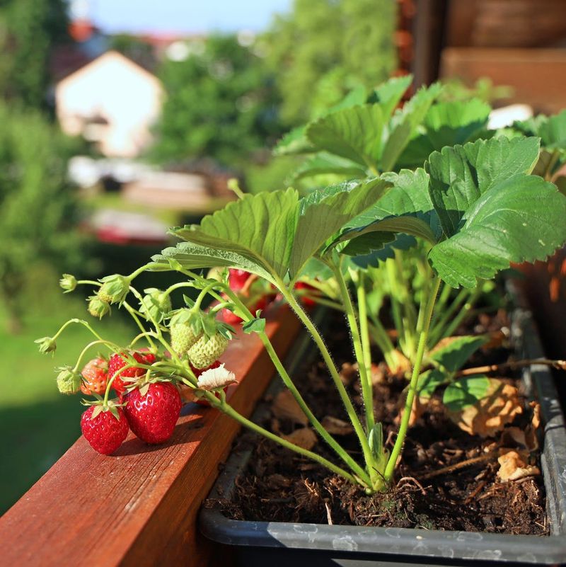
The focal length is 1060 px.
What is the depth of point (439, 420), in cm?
68.7
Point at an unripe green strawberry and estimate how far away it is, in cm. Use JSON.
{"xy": [207, 350], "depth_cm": 51.4}
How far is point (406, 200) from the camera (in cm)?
54.3
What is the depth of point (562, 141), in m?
0.684
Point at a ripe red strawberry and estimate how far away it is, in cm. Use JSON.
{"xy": [153, 411], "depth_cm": 52.4}
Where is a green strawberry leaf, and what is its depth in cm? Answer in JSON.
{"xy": [250, 231], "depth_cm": 47.4}
